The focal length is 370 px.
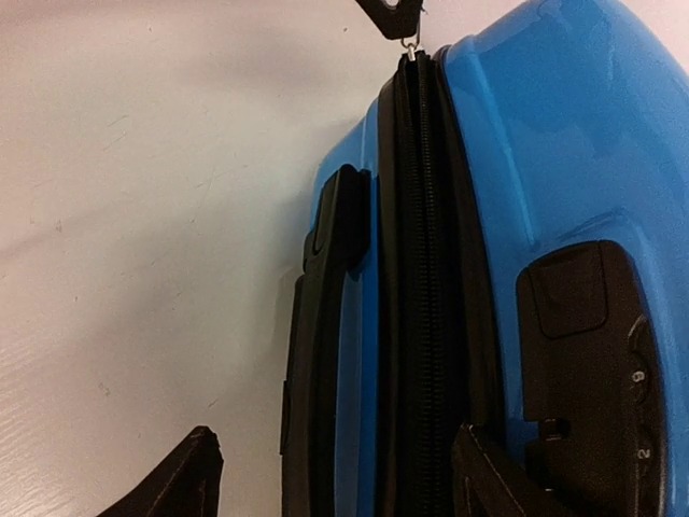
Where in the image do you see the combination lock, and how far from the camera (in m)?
[587, 355], 0.078 m

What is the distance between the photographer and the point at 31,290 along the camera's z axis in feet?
0.471

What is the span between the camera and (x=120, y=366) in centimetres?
16.0

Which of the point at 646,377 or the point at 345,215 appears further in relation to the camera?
the point at 345,215

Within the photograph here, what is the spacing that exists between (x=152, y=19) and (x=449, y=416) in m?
0.352

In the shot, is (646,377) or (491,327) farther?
(491,327)

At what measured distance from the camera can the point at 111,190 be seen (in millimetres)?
188

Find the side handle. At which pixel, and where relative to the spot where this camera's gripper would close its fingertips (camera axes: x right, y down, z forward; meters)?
[328, 323], offset (-0.002, -0.029, 0.038)

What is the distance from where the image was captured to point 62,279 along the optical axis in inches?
6.13

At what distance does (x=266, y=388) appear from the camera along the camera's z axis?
0.662 ft

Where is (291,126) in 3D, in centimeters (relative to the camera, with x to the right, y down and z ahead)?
(-3.8, -11.0, 29.2)

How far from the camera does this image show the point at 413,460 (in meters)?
0.103

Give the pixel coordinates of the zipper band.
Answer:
(425, 269)

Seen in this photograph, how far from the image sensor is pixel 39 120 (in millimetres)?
169

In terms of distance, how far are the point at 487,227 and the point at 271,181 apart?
0.177 meters

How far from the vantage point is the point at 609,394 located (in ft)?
0.228

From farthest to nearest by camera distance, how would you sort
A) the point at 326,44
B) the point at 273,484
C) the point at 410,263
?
the point at 326,44 → the point at 273,484 → the point at 410,263

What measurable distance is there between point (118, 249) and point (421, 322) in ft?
0.533

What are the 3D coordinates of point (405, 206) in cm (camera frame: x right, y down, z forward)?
(2.6, -2.0, 13.7)

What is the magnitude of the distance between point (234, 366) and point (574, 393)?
0.557 feet
